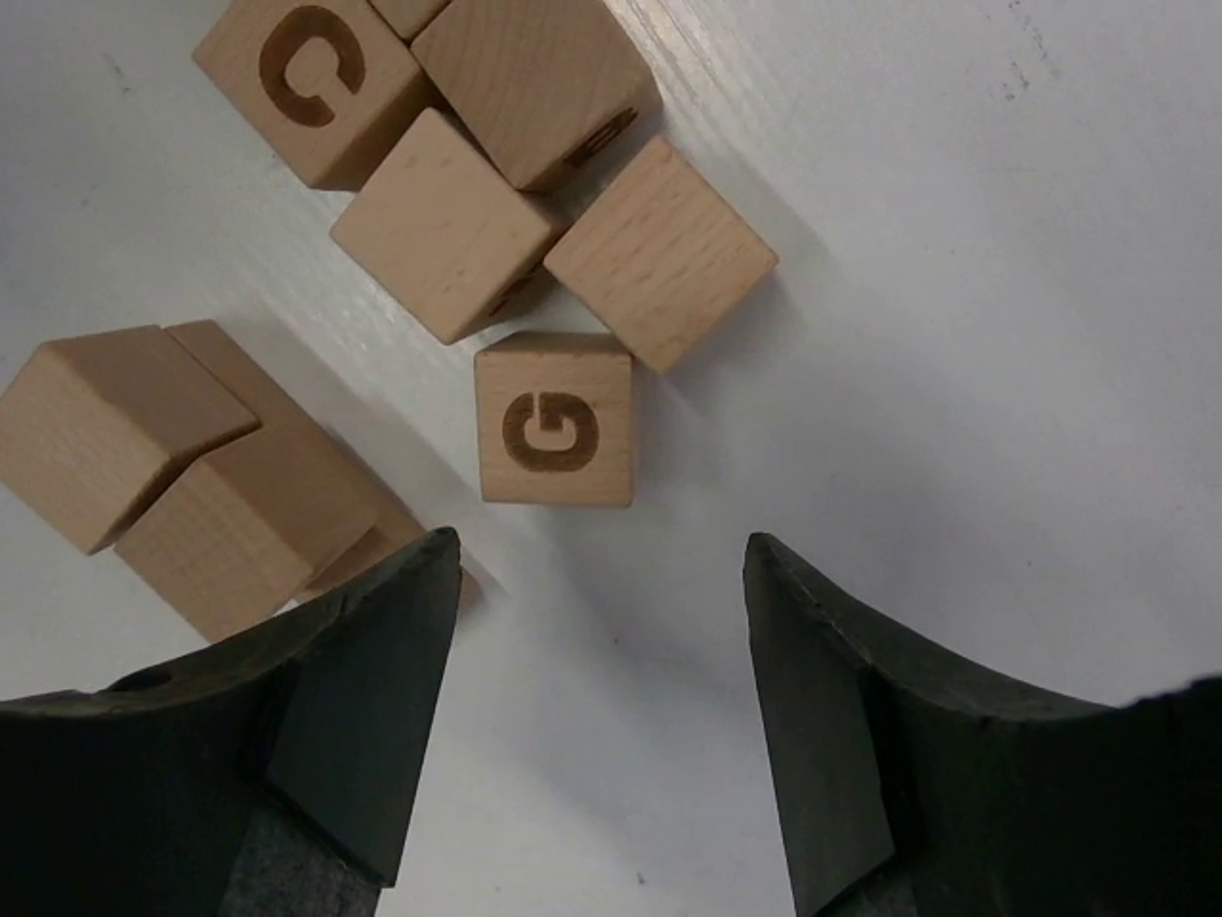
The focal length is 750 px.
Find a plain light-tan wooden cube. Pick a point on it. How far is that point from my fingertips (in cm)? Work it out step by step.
Where the fingertips would meet: at (599, 547), depth: about 14.9 cm
Plain light-tan wooden cube: at (111, 411), depth: about 13.3 cm
Ahead = object depth - fingertip depth = 13.3 - 14.9 = -1.6 cm
Right of the fingertips: about -8.7 cm
Down from the fingertips: about -2.6 cm
Straight-line distance = sqrt(ahead^2 + right^2 + down^2) = sqrt((-1.6)^2 + (-8.7)^2 + (-2.6)^2) = 9.2 cm
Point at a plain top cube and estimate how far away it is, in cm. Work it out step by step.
Pixel: (440, 228)
Edges: (378, 170), (514, 293)
Size in pixels = sqrt((514 - 378)^2 + (293 - 170)^2) = 183 px
True size: about 3.1 cm
Distance from the camera = focal length * true size / size in pixels = 750 * 3.1 / 183 = 12.7 cm
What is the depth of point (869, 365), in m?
0.159
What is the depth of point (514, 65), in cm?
12.3
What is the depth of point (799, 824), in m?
0.100
